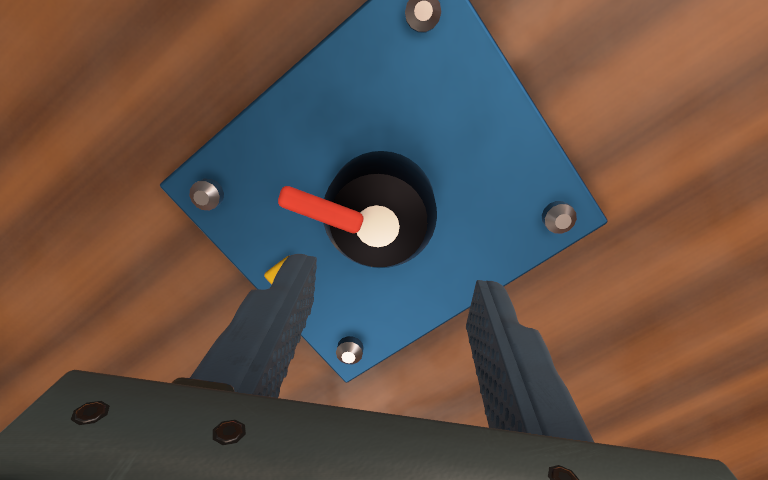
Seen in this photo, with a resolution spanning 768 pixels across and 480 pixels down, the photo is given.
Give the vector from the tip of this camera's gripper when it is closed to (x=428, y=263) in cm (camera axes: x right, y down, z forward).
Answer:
(2.1, -0.6, 8.4)

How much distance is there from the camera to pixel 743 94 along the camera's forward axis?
0.707 ft

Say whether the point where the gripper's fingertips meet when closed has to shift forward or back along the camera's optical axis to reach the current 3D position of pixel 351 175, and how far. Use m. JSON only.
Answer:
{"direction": "forward", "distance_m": 0.041}

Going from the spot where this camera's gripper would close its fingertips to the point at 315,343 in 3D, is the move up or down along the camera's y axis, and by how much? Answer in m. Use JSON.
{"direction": "down", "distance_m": 0.044}

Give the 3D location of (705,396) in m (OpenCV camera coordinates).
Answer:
(0.201, 0.098, 0.279)

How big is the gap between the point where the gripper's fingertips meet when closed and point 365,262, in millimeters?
54

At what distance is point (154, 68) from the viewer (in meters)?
0.22

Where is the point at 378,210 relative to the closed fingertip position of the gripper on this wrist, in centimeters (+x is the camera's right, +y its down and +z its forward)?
(-0.6, -3.2, 3.6)

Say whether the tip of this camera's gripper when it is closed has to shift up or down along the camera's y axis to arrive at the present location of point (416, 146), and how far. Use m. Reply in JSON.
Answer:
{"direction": "up", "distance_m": 0.066}

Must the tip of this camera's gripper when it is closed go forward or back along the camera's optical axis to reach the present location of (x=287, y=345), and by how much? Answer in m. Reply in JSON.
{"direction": "back", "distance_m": 0.041}

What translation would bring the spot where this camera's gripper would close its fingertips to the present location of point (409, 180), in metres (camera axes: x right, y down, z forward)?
(0.008, -0.046, 0.040)

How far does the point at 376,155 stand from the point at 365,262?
52 millimetres

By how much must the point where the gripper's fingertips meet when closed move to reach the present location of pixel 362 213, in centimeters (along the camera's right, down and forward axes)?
(-1.3, -3.1, 3.7)

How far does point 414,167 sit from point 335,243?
5.3 centimetres

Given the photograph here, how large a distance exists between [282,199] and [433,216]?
0.07 metres

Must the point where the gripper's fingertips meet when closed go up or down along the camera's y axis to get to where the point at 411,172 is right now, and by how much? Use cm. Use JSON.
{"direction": "up", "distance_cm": 5.0}

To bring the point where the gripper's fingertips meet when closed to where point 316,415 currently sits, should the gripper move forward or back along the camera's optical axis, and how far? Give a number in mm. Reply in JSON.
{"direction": "back", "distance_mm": 91}

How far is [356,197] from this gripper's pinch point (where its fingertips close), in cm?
5.7

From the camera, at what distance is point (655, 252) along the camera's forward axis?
24.7 centimetres

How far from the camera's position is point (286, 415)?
0.07 metres
